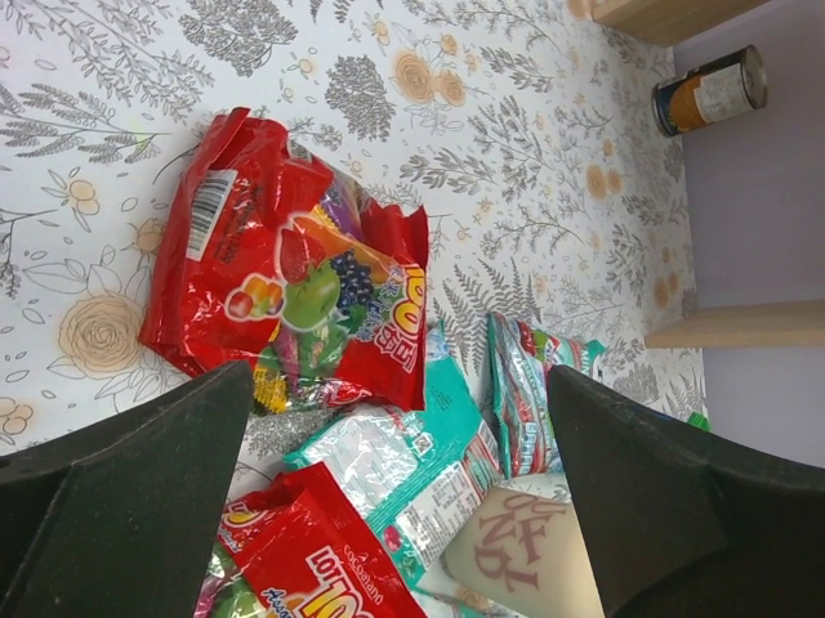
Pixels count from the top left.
<question>The red bag located at (262,283) — how far ahead of the fingertips along the approach axis? [centimetres] Reply in plain English.</question>
<answer>8.4 centimetres.</answer>
<question>Give the lateral move that would center the gripper on the red bag located at (262,283). [centimetres] Reply in plain English.</question>
<answer>Close to 6.7 centimetres to the left.</answer>
